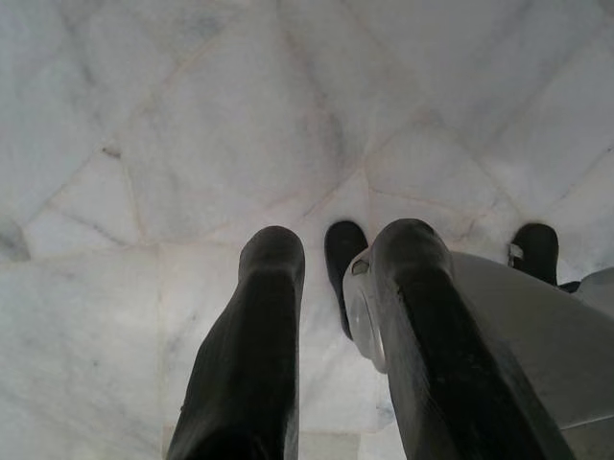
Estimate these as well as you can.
[request] How far off is pixel (171,371) from whoever took this picture? Answer in a sentence.
[reply] The camera depth at pixel (171,371) is 63.5 cm.
[request] How distant is pixel (326,184) from the marble floor seen at (192,114)? Answer in a sentence.
[reply] Going straight from the marble floor seen at (192,114) to pixel (326,184) covers 23.1 cm.
[request] Is the marble floor seen at (192,114) less than 30 cm out from the lens? Write 1 for yes and 0 for no.
[reply] 0
[request] How far do you reckon pixel (473,63) is from pixel (139,369)? Answer in a sentence.
[reply] Taking depth into account, pixel (473,63) and pixel (139,369) are 70.8 cm apart.
[request] how far away is pixel (326,184) from the camera in this shot
Answer in a sentence.
[reply] Pixel (326,184) is at a depth of 59.8 cm.
[request] Kindly provide the distance between pixel (335,439) and pixel (132,131). Answer in a sentence.
[reply] Taking depth into account, pixel (335,439) and pixel (132,131) are 58.8 cm apart.
[request] how far is it pixel (171,371) to pixel (514,31)
Answer in a sentence.
[reply] A string stretched from pixel (171,371) to pixel (514,31) would measure 74.6 cm.
[request] What distance is pixel (139,369) from the camera at? Answer in a sentence.
[reply] Pixel (139,369) sits 63.6 cm from the camera.
